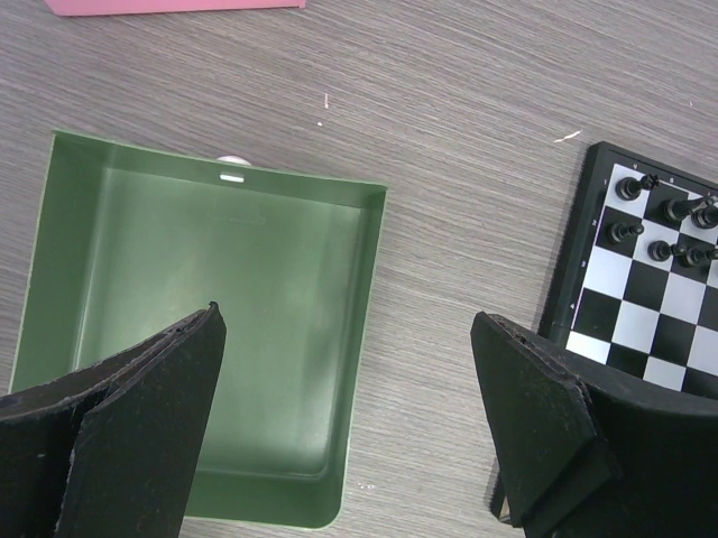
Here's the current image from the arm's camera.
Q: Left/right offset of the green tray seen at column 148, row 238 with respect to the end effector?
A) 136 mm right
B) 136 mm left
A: B)
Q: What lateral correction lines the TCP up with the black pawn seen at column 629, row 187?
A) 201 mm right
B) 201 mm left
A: A)
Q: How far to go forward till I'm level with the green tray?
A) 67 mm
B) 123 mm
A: B)
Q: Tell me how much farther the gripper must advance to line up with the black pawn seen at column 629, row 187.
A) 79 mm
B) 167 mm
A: B)
